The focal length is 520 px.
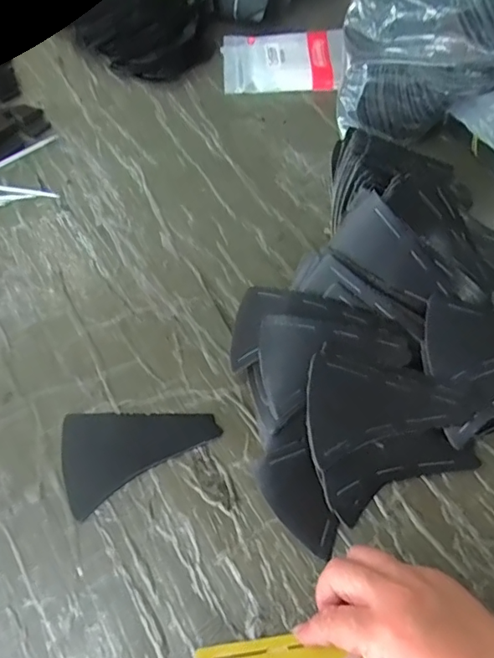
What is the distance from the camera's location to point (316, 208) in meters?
0.557

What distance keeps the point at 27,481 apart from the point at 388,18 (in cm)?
56.3

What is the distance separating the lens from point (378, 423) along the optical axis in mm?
395

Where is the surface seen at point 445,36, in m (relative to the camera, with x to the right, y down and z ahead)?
(0.201, -0.297, 0.526)

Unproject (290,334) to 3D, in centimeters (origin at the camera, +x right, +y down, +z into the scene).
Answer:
(3.6, 0.4, 41.8)

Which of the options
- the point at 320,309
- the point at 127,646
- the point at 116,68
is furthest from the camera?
the point at 116,68

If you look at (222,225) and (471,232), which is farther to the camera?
(222,225)

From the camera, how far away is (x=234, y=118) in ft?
2.093

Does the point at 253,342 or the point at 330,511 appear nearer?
the point at 330,511

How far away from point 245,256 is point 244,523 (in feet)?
0.852

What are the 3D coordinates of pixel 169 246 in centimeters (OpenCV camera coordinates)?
(-7.9, -8.4, 53.0)

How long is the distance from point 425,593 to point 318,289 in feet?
0.773

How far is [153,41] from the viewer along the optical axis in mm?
700

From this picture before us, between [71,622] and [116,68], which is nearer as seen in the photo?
[71,622]

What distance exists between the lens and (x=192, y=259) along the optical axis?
52.1cm

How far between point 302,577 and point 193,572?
7.6 cm

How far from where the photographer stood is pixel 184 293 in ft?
1.638

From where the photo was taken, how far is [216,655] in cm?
33.0

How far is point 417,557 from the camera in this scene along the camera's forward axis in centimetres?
36.4

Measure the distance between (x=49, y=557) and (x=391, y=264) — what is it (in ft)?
1.133

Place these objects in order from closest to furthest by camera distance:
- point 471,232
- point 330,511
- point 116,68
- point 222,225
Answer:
1. point 330,511
2. point 471,232
3. point 222,225
4. point 116,68

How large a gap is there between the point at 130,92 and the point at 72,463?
0.483 m

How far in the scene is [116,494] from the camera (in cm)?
39.2
